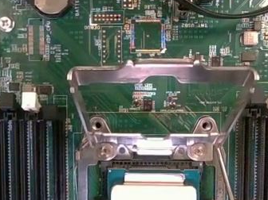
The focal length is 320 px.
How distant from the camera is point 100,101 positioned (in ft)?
0.538

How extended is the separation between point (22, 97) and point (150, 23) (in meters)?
0.074

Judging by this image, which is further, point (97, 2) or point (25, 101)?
point (97, 2)

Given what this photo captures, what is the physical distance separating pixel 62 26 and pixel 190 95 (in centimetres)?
7.5

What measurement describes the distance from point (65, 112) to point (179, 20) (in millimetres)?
76

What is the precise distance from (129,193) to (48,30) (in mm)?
93

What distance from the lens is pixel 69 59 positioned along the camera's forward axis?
0.540ft

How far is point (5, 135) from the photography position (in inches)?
6.29

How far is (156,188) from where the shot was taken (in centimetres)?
14.8

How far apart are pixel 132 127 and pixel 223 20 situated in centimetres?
7.2

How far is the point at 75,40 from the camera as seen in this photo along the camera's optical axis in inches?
6.48

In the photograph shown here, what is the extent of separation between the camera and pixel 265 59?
0.163m

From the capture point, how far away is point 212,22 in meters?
0.164

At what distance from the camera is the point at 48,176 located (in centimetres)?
16.1

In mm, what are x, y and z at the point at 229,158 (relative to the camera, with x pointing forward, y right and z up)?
(161, 49, -30)

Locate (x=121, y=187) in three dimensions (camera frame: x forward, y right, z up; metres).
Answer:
(0.149, -0.006, -0.042)

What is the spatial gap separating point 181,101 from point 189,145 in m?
0.023

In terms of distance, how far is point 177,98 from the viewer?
16.3cm

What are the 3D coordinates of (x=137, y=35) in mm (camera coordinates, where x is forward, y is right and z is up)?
(164, 2, 33)
